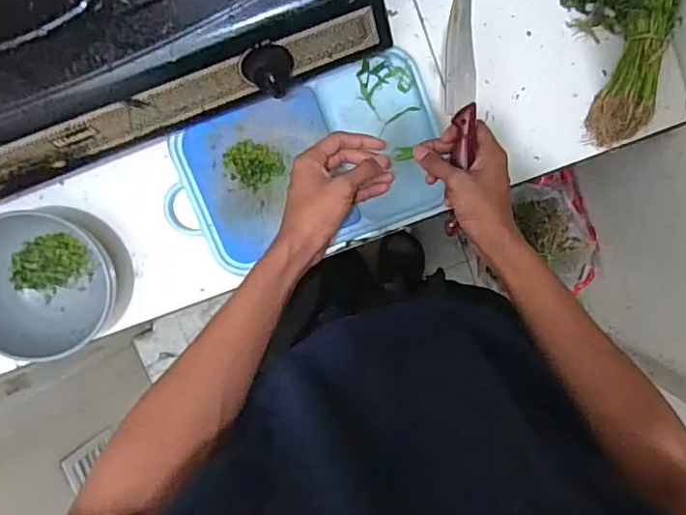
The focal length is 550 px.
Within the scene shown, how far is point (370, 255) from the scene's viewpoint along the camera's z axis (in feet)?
4.663

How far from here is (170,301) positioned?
2.355 feet

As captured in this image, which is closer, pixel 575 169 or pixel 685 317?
pixel 685 317

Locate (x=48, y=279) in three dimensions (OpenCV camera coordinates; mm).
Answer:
(-333, 27, 707)

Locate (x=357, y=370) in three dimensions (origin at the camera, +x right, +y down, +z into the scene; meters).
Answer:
(0.013, 0.082, 0.402)

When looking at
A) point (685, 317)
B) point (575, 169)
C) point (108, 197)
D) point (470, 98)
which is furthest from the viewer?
point (575, 169)

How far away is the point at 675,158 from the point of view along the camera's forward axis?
710mm

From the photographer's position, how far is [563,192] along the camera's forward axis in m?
1.101

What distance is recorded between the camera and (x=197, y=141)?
2.195ft

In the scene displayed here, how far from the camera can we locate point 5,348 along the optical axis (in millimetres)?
674

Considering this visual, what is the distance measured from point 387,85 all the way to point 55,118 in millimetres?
349

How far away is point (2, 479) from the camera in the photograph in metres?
0.977

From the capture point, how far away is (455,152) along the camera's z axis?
1.809ft

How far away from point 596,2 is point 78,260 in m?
0.689

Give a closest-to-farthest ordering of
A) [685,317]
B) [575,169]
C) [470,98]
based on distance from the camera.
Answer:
[470,98] → [685,317] → [575,169]

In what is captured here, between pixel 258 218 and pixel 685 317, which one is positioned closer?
pixel 258 218

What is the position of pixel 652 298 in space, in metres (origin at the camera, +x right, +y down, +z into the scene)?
(0.561, 0.073, 0.914)

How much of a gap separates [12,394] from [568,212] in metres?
1.051

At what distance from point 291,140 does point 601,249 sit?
2.489 feet

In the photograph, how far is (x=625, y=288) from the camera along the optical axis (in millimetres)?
1048

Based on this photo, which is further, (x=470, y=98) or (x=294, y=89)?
(x=294, y=89)

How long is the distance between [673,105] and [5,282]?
0.823 m

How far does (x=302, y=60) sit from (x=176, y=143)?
0.582 feet
